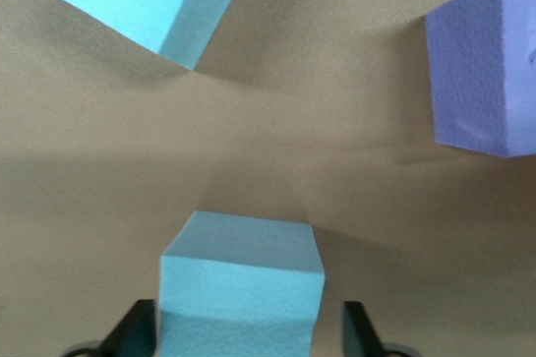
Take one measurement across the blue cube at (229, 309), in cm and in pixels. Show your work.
Actual size ≈ 5.7 cm
Edge pixels: (159, 301), (315, 319)
Size in pixels = √((315 - 159)² + (319 - 301)²) = 157 px
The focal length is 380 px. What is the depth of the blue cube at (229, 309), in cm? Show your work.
Distance from the camera = focal length × actual size / size in pixels = 380 × 5.7 / 157 = 13.8 cm
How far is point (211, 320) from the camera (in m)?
0.14
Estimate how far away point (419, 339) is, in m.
0.21
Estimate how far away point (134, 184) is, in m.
0.19
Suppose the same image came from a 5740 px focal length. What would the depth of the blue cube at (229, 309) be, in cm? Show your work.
Distance from the camera = focal length × actual size / size in pixels = 5740 × 5.7 / 157 = 208.4 cm
